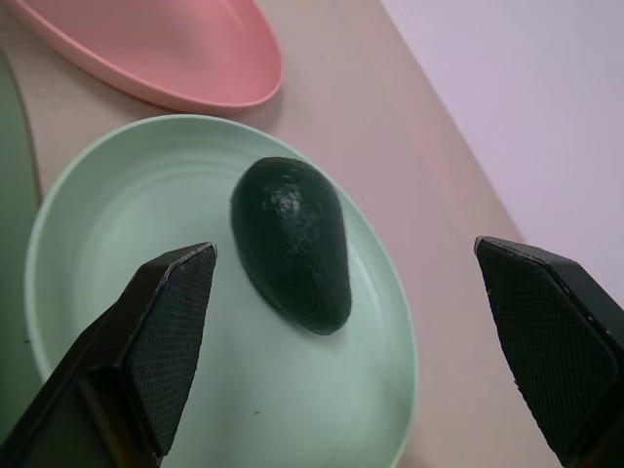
If I'm looking through this camera, how far away is the avocado at (292, 244)? (Unit: cm) No need to be exact. Number only. 17
Nearer to camera: the spot at (457, 227), or the spot at (159, 242)? spot at (159, 242)
Which is further off, the spot at (488, 217) or the spot at (580, 312)? spot at (488, 217)
How far away from the viewer does the spot at (273, 115) sit? (Unit: cm) No need to be exact. Number only. 29
In this picture, how far from the camera is the spot at (574, 347)? (Unit: cm) No need to be exact. Number only. 7
Are the camera and the spot at (406, 72) separated by more than 20 cm? yes
